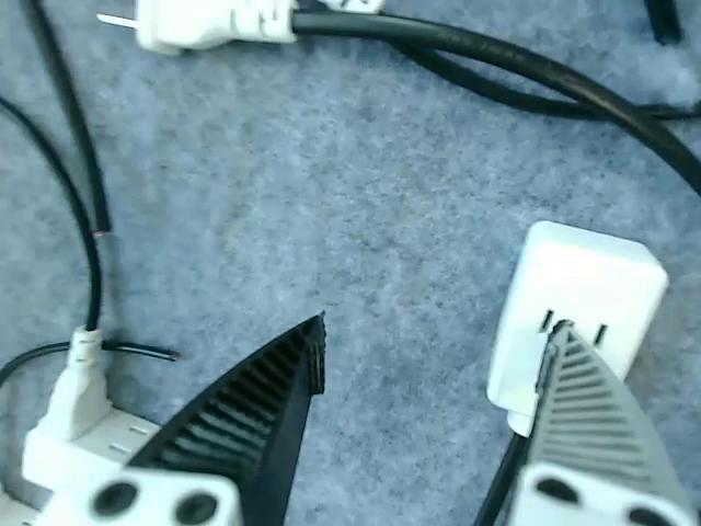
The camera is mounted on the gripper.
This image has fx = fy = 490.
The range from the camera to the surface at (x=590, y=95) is 101 millimetres.
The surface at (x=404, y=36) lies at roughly 107 millimetres from the camera.
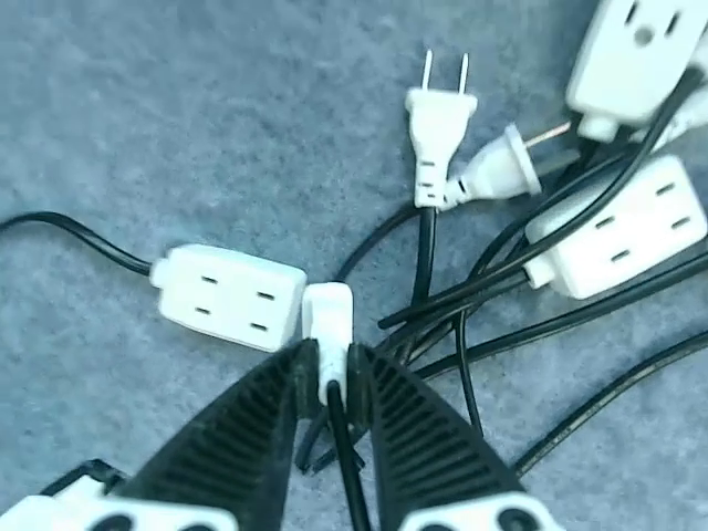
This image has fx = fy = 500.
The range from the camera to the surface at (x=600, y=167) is 171 millimetres.
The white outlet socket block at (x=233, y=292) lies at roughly 194 millimetres from the camera.
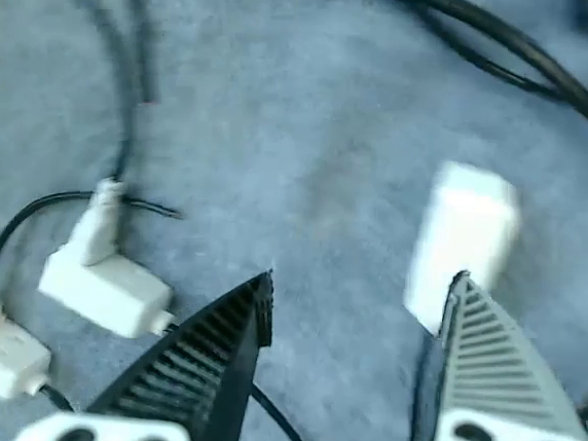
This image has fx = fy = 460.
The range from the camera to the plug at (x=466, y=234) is 154 millimetres.
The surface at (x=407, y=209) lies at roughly 176 millimetres from the camera.
